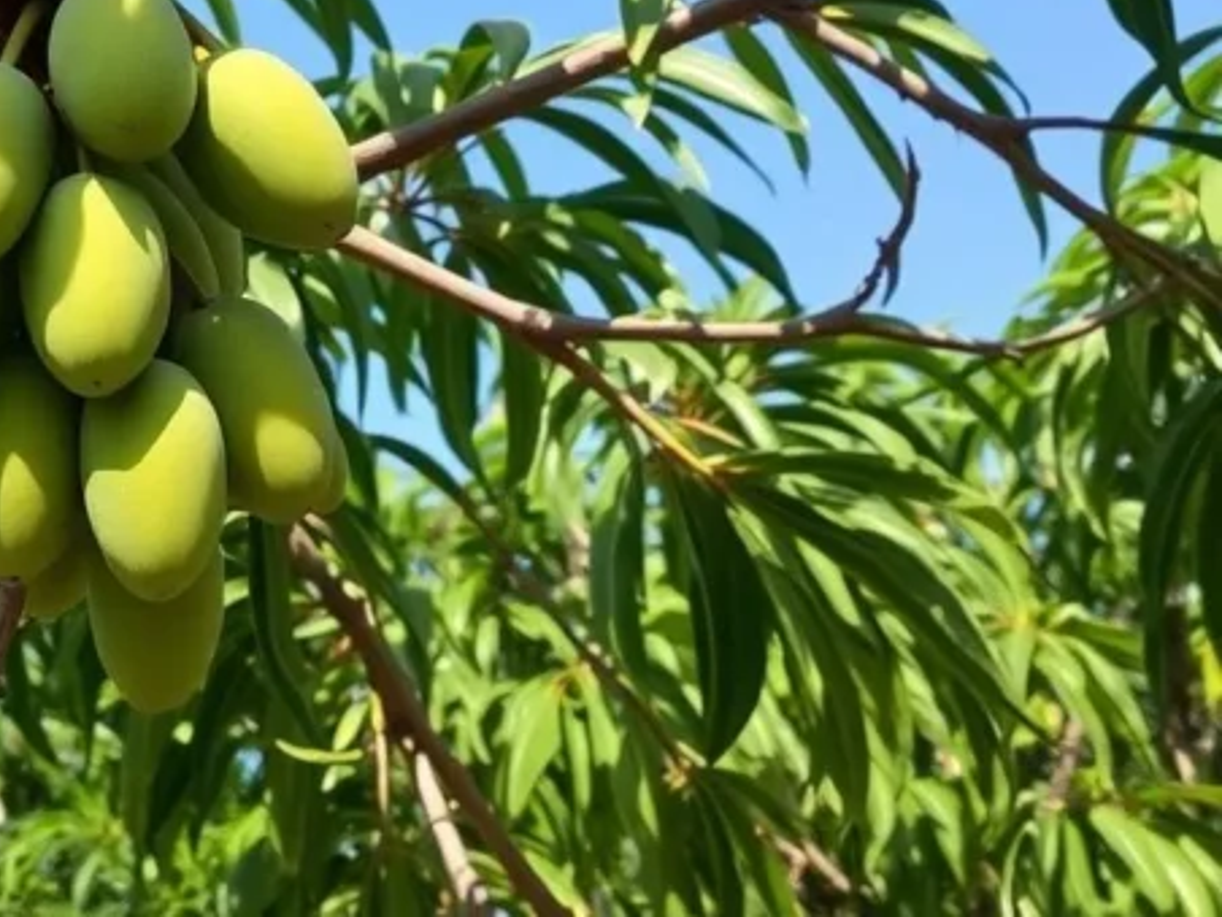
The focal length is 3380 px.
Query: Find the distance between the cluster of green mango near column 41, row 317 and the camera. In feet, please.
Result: 4.3ft
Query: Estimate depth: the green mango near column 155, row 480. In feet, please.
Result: 4.2ft
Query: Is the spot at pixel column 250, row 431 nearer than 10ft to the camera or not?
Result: yes
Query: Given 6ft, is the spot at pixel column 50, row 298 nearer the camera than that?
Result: yes
